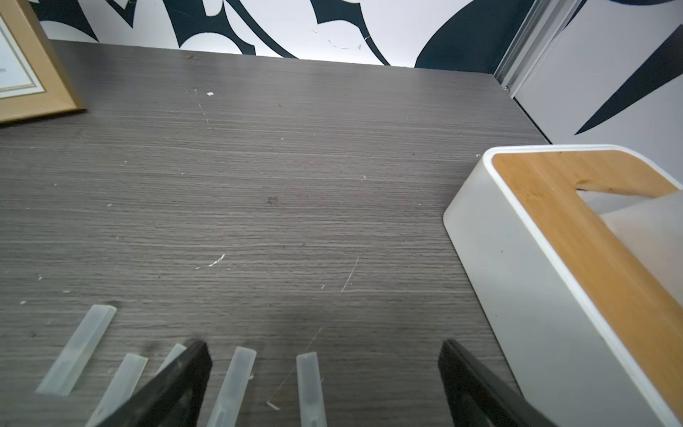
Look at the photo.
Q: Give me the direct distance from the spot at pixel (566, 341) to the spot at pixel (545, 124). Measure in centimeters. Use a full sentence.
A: The Euclidean distance from the spot at pixel (566, 341) to the spot at pixel (545, 124) measures 37.3 cm.
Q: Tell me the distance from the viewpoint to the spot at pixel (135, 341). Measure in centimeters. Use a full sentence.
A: The spot at pixel (135, 341) sits 13.7 cm from the camera.
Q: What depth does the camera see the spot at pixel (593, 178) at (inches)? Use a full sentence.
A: The distance from the camera to the spot at pixel (593, 178) is 6.0 in.
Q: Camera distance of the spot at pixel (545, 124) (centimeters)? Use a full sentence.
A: The estimated depth of the spot at pixel (545, 124) from the camera is 35.5 cm.
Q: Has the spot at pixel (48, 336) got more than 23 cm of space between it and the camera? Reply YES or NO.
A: NO
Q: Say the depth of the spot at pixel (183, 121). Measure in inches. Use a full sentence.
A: The camera is separated from the spot at pixel (183, 121) by 10.1 in.
